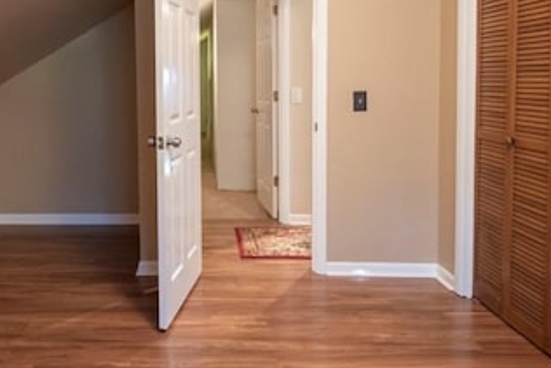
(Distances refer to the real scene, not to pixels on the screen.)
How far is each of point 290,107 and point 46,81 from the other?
1.99 meters

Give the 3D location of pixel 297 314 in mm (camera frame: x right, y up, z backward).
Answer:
(72, -622, -2525)

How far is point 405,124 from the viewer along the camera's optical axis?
2896 millimetres

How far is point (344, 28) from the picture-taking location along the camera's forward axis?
8.99ft

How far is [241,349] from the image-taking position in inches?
85.3

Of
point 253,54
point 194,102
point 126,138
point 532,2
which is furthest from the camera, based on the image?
point 253,54

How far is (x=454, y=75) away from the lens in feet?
8.89

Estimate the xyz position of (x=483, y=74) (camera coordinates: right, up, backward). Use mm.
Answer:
(985, 563, -2571)

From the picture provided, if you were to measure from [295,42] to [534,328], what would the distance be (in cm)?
233

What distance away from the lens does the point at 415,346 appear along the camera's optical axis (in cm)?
235

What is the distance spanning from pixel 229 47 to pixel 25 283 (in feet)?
10.1

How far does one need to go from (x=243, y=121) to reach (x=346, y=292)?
2489 millimetres

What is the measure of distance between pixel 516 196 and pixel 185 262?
5.14 ft

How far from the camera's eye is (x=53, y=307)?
2.35m

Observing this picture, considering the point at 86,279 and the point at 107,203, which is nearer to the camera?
the point at 86,279

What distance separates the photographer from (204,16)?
21.7ft

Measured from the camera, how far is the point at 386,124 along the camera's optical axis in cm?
288

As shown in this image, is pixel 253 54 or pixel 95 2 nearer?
pixel 95 2

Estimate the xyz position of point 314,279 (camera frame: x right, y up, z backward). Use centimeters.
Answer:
(19, -53, -296)

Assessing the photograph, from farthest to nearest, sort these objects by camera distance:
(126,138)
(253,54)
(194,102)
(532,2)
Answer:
(253,54), (126,138), (194,102), (532,2)

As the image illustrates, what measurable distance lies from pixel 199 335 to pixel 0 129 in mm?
2520

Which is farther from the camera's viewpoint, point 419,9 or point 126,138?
point 126,138

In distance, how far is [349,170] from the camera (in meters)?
2.91
